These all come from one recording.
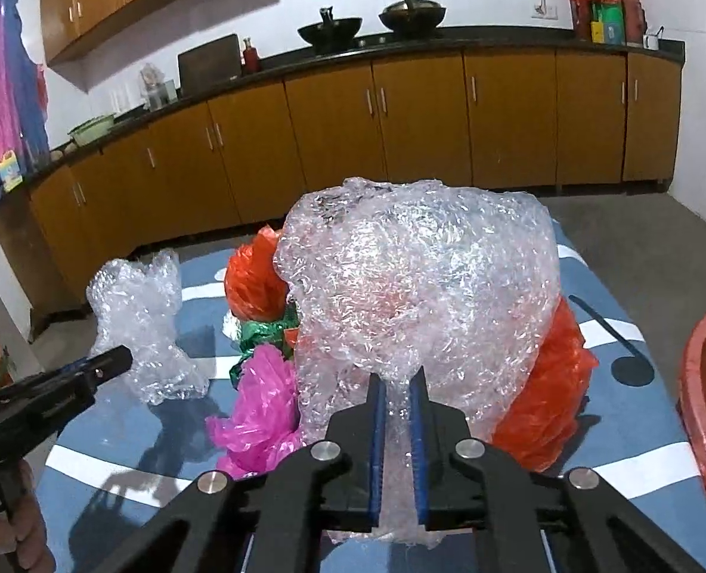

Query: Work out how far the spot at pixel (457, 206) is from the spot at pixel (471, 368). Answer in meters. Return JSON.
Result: {"value_m": 0.071}
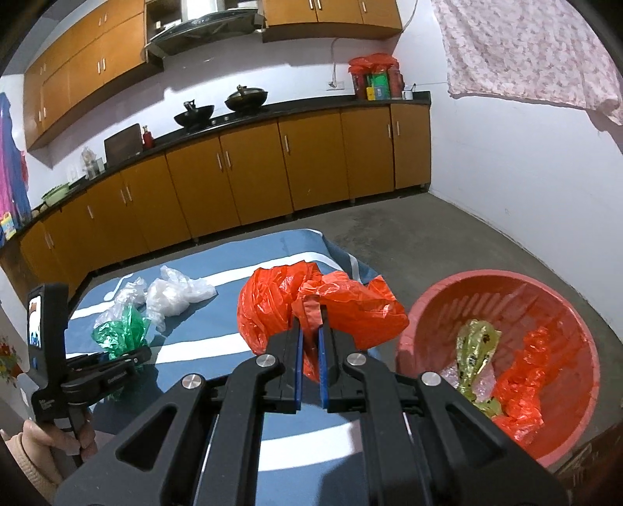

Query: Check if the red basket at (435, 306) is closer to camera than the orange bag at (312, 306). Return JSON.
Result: {"value": false}
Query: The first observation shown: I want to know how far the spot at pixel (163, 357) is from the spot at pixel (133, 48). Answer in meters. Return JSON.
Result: {"value_m": 2.563}
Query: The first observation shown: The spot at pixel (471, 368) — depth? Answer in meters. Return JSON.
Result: {"value_m": 0.119}
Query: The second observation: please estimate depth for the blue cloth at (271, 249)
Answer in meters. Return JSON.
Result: {"value_m": 0.401}
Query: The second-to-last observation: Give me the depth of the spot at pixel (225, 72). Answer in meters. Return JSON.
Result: {"value_m": 1.770}
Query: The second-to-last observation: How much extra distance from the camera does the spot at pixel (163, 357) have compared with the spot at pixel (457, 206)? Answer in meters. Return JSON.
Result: {"value_m": 0.087}
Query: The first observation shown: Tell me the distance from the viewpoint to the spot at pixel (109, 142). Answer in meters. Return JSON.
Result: {"value_m": 1.558}
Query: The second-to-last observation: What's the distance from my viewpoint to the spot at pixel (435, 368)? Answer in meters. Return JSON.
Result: {"value_m": 0.117}
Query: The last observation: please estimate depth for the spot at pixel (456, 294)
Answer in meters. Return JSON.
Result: {"value_m": 0.276}
